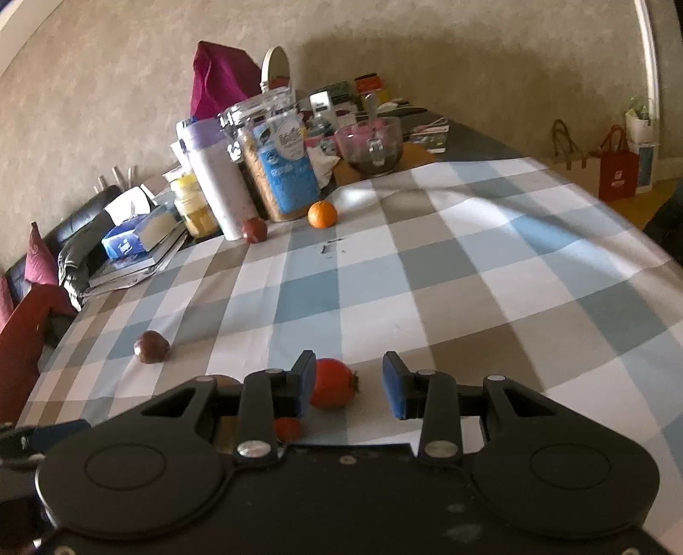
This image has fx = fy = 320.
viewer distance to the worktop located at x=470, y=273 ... 267 mm
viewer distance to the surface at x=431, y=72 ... 1246 mm
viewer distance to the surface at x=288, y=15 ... 1060 mm
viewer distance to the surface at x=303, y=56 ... 1194 mm
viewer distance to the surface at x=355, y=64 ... 1228 mm
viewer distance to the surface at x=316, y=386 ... 187 mm
